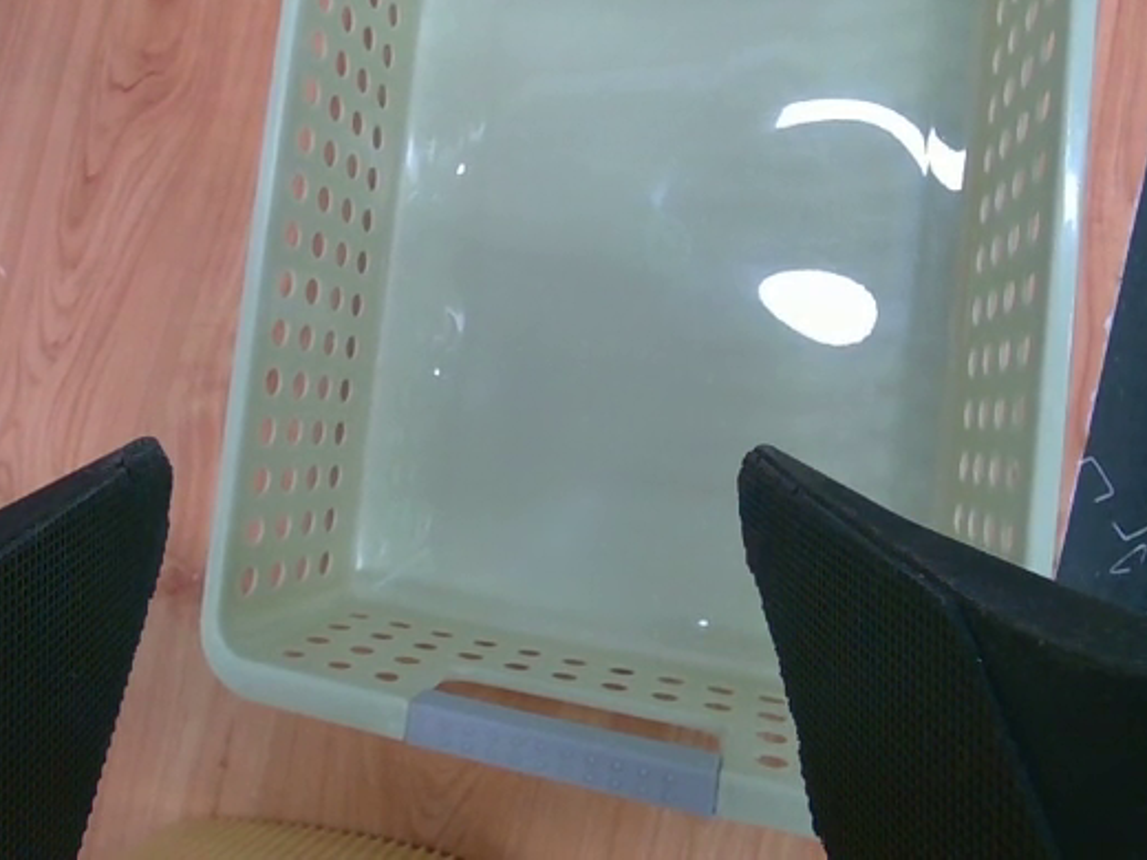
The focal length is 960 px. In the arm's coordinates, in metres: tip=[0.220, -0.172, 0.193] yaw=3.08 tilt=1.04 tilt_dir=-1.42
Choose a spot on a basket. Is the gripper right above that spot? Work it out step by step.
Basket: at (669, 188)
Where the gripper would land: (636, 463)
Error right in the image ≈ 0.011 m
Error up in the image ≈ 0.093 m
Image right, in the arm's axes = (cos(yaw), sin(yaw)) = (cos(3.08), sin(3.08)) = (-0.998, 0.062)
Image up, in the arm's axes = (-sin(yaw), cos(yaw)) = (-0.062, -0.998)
Move = error right * image right + error up * image up = 0.011 * (-0.998, 0.062) + 0.093 * (-0.062, -0.998) = (-0.017, -0.092) m
Target = tip + move = (0.220, -0.172) + (-0.017, -0.092) = (0.203, -0.264) m
Distance to move = sqrt((-0.017)^2 + (-0.092)^2) = 0.094 m
Lined up (within 0.02 m)? 0.094 >= 0.02, so no
